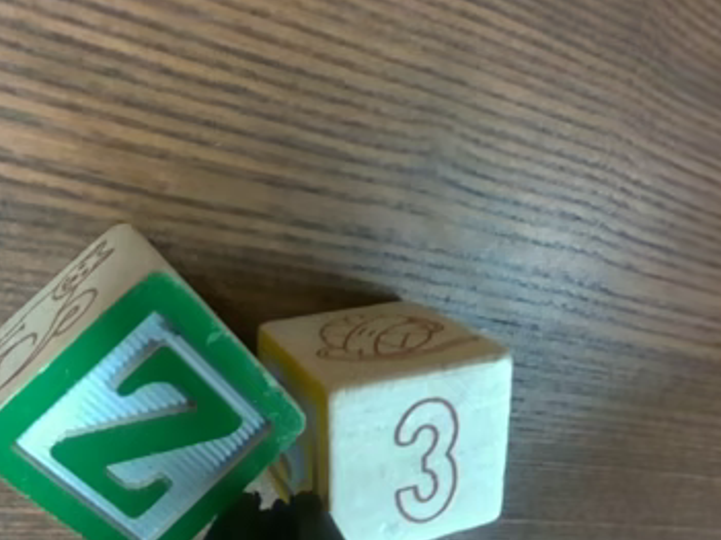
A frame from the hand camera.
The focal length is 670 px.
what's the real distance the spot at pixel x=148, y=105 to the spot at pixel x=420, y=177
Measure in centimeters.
4.9 cm

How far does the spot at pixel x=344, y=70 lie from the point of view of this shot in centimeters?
11.0 cm

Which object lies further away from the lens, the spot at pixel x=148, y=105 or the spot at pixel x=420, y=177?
the spot at pixel x=420, y=177

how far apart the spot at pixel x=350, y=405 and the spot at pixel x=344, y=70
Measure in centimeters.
5.4 cm

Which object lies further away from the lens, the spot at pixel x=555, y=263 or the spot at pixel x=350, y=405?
the spot at pixel x=555, y=263

